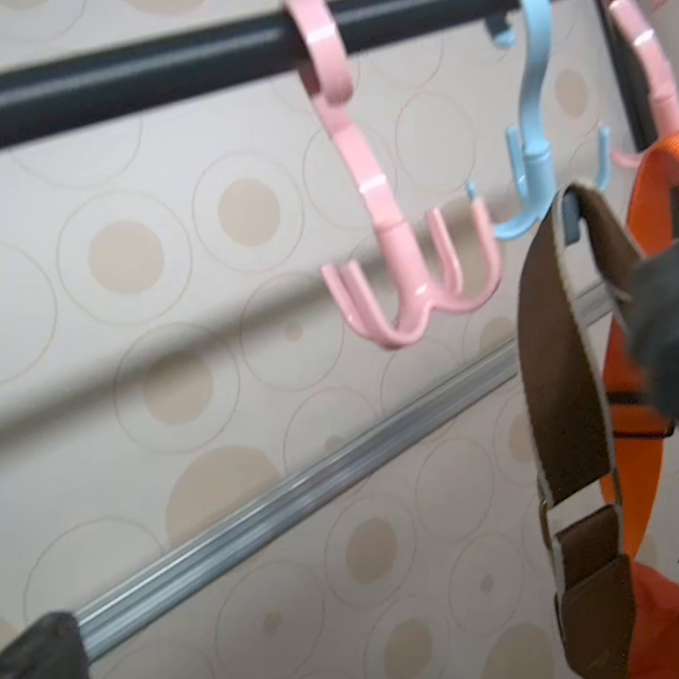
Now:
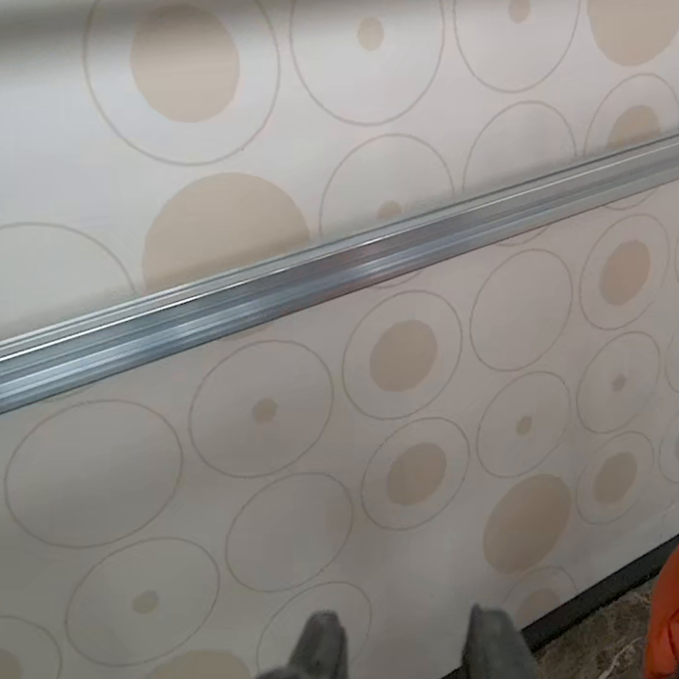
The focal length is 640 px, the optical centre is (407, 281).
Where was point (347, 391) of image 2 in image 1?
[333, 590]
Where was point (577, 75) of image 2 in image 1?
[442, 313]
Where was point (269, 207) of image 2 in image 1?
[247, 464]
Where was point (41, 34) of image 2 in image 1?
[87, 397]
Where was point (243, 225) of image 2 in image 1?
[232, 482]
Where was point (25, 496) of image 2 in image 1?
out of view
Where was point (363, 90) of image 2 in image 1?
[296, 368]
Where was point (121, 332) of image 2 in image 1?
[170, 575]
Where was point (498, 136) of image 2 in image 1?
[398, 369]
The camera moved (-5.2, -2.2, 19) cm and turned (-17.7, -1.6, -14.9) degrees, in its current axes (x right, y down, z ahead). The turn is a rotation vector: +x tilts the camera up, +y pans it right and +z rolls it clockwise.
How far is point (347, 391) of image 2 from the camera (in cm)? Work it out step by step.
Match in image 1: (333, 590)
Lens distortion: small, but non-square pixels can throw off triangulation
Estimated depth ≈ 47.6 cm
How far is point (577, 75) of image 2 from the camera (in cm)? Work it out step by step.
Match in image 1: (442, 313)
Lens distortion: small, but non-square pixels can throw off triangulation
Estimated depth ≈ 47.4 cm
